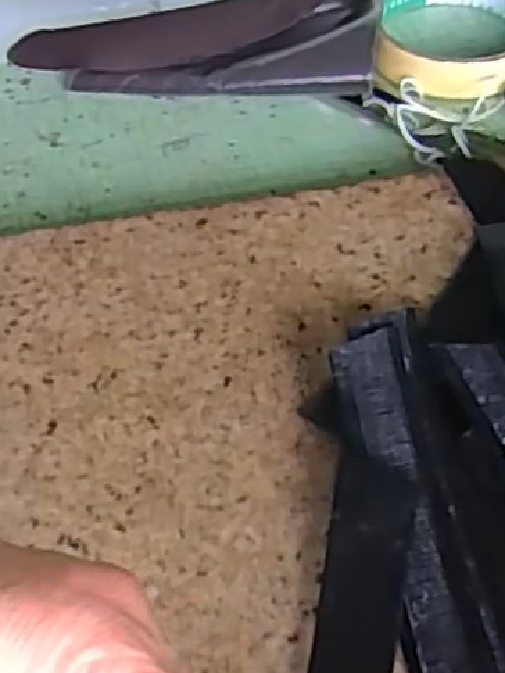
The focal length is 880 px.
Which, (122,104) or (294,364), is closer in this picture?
(294,364)

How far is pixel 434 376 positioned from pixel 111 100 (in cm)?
23.3

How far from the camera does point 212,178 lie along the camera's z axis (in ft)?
1.297

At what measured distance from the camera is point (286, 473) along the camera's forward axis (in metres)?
0.281

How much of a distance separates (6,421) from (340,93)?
22.4cm

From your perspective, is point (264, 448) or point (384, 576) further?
point (264, 448)

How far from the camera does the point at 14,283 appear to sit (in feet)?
1.080

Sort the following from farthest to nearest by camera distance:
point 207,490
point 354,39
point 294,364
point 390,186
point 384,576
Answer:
point 354,39, point 390,186, point 294,364, point 207,490, point 384,576

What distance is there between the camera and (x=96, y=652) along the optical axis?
149mm

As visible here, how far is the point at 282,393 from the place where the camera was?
30.0 centimetres

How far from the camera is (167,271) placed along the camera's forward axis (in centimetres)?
33.1

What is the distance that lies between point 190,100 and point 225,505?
224mm

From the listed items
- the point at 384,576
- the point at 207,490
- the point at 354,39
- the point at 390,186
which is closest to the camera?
the point at 384,576

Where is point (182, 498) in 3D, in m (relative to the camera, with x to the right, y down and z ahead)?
(-0.022, 0.050, 0.277)

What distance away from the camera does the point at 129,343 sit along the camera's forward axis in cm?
31.3

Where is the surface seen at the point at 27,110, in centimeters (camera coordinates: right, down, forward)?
(-11.2, -11.2, 42.7)

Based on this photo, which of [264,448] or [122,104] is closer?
[264,448]

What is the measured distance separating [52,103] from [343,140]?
0.479 feet

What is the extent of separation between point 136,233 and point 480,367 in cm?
14.1

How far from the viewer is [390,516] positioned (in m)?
0.259

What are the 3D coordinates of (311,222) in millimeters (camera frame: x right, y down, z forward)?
(23, -45, 347)

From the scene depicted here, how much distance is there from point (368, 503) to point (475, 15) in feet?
1.044

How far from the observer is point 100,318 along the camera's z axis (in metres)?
0.320
